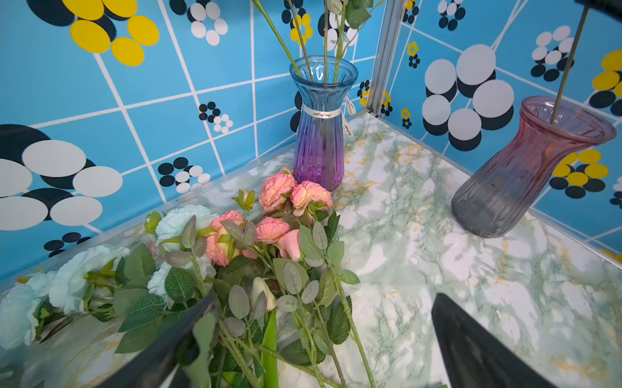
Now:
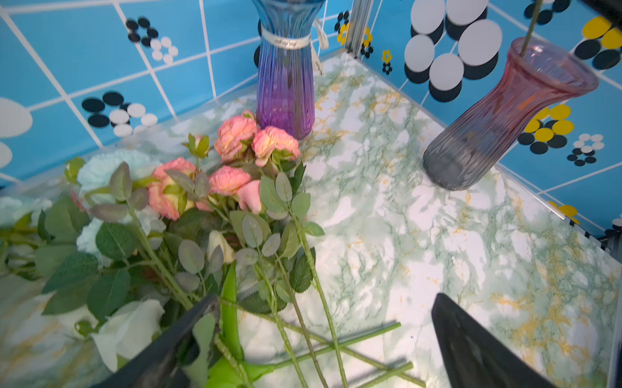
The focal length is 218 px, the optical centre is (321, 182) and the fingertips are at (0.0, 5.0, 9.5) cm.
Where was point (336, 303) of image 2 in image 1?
[375, 359]
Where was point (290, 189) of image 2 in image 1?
[325, 238]
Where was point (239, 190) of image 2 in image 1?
[281, 238]
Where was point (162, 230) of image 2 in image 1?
[213, 276]
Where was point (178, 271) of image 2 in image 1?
[227, 316]
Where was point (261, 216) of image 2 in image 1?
[300, 263]
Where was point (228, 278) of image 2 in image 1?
[269, 325]
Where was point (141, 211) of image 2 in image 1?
[200, 258]
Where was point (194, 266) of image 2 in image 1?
[240, 312]
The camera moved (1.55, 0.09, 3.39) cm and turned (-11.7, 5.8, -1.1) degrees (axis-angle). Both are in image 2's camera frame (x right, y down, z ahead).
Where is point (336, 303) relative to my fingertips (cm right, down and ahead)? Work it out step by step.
In image 1: (375, 359)
Lens distortion: small, but non-square pixels can throw off triangulation
Depth by eye ≈ 29.2 cm
Right of the camera ≈ 2.0 cm
Down from the camera ≈ 15.3 cm
From the fingertips = (right, down, depth) - fingertips = (2.0, 15.3, 29.2) - (0.0, 5.0, 9.5) = (2.0, 10.3, 19.7) cm
Would closing now pinch that exact spot? no
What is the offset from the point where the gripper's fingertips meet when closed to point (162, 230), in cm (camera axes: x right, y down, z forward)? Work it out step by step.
In image 1: (213, 276)
Lens distortion: small
With the camera's turn undone = (213, 276) rotated by (11.7, -5.8, 1.1) degrees = (191, 228)
Shift in x = 191 - 162 = 29 px
Pixels from centre = 191 - 321 = -130 px
Depth = (focal length × move right - pixels from centre × move ahead) / shift = (218 × 1.55 - (-130) × 3.39) / 29 = (337.9 - (-440.7)) / 29 = 778.6 / 29 = 26.8 cm
Right of the camera ≈ -19.6 cm
Down from the camera ≈ 5.6 cm
From the fingertips = (right, down, depth) - fingertips = (-19.6, 5.6, 26.8) - (0.0, 5.0, 9.5) = (-19.6, 0.6, 17.3) cm
Would closing now pinch that exact spot? no
